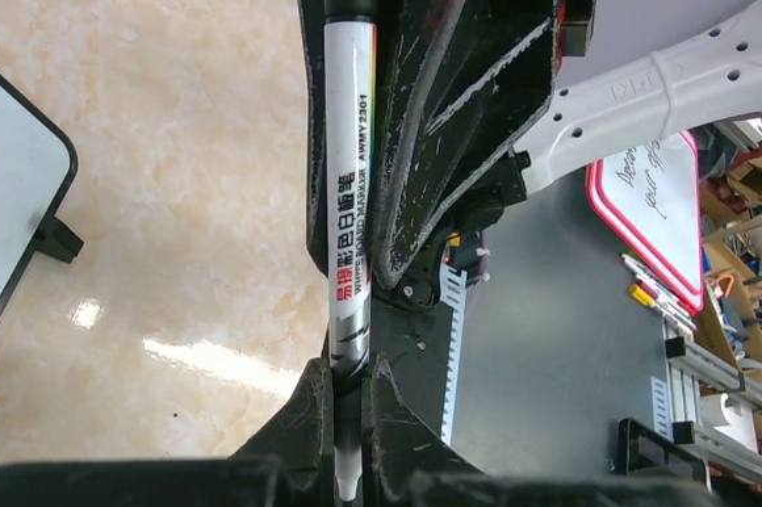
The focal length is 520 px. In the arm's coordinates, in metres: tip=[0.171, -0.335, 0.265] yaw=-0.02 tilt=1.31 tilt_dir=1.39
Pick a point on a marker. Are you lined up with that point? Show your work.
Marker: at (348, 8)
Spot straight below the gripper: (168, 455)
Offset right in the image ≈ -0.038 m (as if seen from straight overhead; perspective puts the point's pixel right of the landing spot)
Offset up in the image ≈ 0.053 m
Image right, in the arm's axes = (cos(yaw), sin(yaw)) = (cos(-0.02), sin(-0.02)) = (1.000, -0.020)
Image up, in the arm's axes = (-sin(yaw), cos(yaw)) = (0.020, 1.000)
Move = offset right × image right + offset up × image up = -0.038 × (1.000, -0.020) + 0.053 × (0.020, 1.000) = (-0.037, 0.054) m
Target = tip + move = (0.171, -0.335) + (-0.037, 0.054) = (0.134, -0.281) m
Length of the move = √((-0.037)² + 0.054²) = 0.065 m
Lined up (within 0.02 m)? 0.065 ≥ 0.02, so no
